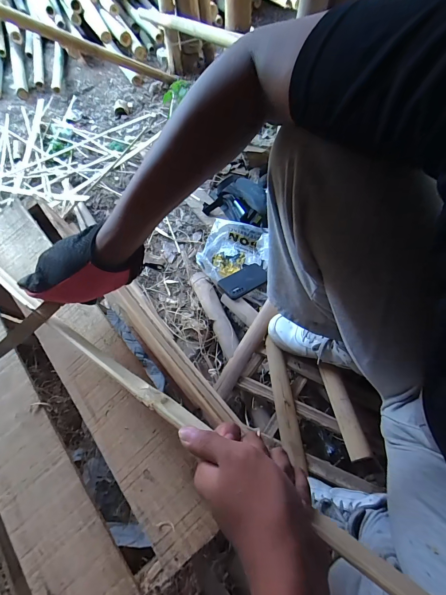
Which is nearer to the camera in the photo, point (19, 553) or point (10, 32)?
point (19, 553)

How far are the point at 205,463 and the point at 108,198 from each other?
1131 millimetres

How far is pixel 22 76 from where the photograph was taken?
1577 mm

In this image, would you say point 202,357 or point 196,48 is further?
point 196,48

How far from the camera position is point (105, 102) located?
1519 millimetres

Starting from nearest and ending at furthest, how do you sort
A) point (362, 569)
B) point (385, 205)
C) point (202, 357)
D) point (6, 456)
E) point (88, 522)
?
point (362, 569) → point (385, 205) → point (88, 522) → point (6, 456) → point (202, 357)

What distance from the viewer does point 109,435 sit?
0.348 meters

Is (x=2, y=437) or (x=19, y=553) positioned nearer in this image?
(x=19, y=553)

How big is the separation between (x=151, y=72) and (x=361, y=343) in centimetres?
161.0

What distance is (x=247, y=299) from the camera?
0.866 metres

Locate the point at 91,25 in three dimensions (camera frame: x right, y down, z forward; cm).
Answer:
(-70.8, -147.0, 160.3)

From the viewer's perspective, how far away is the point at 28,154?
125.6cm

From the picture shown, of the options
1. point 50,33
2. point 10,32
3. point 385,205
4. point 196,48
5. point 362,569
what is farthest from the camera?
point 10,32

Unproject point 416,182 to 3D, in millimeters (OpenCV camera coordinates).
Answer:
(166, -99, 255)

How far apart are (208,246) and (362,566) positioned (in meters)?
0.858

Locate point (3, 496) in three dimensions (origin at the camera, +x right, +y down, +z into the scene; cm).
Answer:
(-25.1, 22.7, 33.9)

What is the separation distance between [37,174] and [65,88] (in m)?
0.699

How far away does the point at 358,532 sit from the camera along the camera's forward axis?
1.499ft

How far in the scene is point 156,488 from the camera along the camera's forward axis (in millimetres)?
315

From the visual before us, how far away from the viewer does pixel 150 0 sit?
1.689 metres

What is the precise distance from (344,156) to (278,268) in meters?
0.248

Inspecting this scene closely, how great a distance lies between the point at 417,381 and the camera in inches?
15.56

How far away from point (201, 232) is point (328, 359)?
611 millimetres
